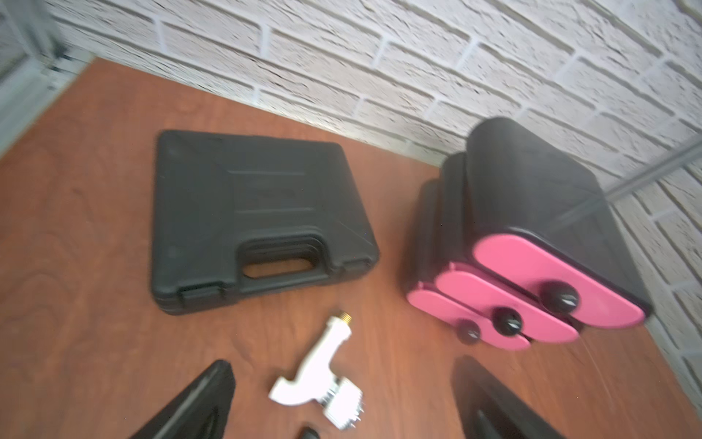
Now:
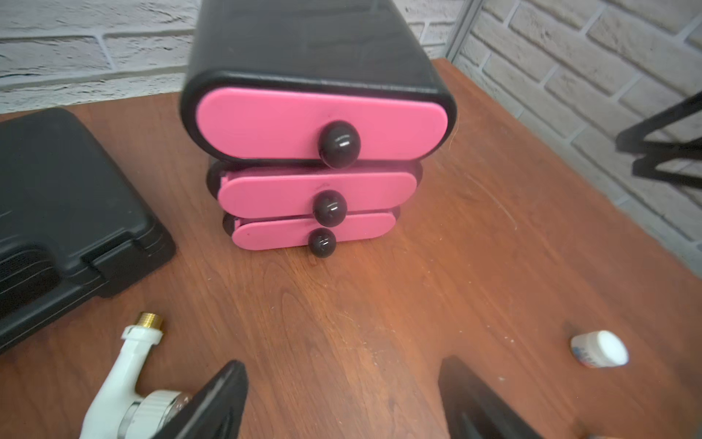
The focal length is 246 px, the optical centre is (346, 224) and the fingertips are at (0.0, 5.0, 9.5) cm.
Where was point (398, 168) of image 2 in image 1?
[570, 323]
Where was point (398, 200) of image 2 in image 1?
[550, 339]
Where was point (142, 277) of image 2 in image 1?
[340, 282]
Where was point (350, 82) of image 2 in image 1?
[592, 268]
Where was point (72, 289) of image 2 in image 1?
[322, 275]
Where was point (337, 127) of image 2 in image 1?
[567, 288]
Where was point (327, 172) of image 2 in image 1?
[527, 301]
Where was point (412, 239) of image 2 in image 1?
[521, 364]
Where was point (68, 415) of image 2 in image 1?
[282, 354]
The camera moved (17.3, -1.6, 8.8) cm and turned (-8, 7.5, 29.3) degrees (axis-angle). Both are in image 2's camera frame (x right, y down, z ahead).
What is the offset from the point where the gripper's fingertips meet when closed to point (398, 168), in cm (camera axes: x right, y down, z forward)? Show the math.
In image 1: (570, 323)
Lens distortion: small
Without the rotation = (570, 323) rotated by (8, -7.5, -29.3) degrees = (524, 180)
Shift in x = 524 − 398 = 126 px
Pixels from centre = 524 − 346 = 178 px
Depth = (focal length × move right − pixels from centre × move ahead) / shift = (246 × 17.3 − 178 × 8.8) / 126 = (4255.8 − 1566.4) / 126 = 2689.4 / 126 = 21.3 cm
Right of the camera ≈ 4.6 cm
Down from the camera ≈ -4.5 cm
Offset = (right, down, depth) − fingertips = (4.6, -4.5, 21.3) − (0.0, 5.0, 9.5) = (4.6, -9.5, 11.8) cm
Would the fingertips close on that exact spot? no
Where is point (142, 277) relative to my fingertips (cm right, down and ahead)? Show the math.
In image 1: (340, 282)
Lens distortion: small
Without the rotation = (340, 282) rotated by (8, -7.5, -29.3) degrees = (330, 252)
Shift in x = 330 − 142 = 188 px
Pixels from centre = 330 − 346 = -16 px
Depth = (focal length × move right − pixels from centre × move ahead) / shift = (246 × 17.3 − (-16) × 8.8) / 188 = (4255.8 − (-140.8)) / 188 = 4396.6 / 188 = 23.4 cm
Right of the camera ≈ -19.5 cm
Down from the camera ≈ 4.7 cm
Offset = (right, down, depth) − fingertips = (-19.5, 4.7, 23.4) − (0.0, 5.0, 9.5) = (-19.5, -0.3, 13.9) cm
Would the fingertips close on that exact spot? no
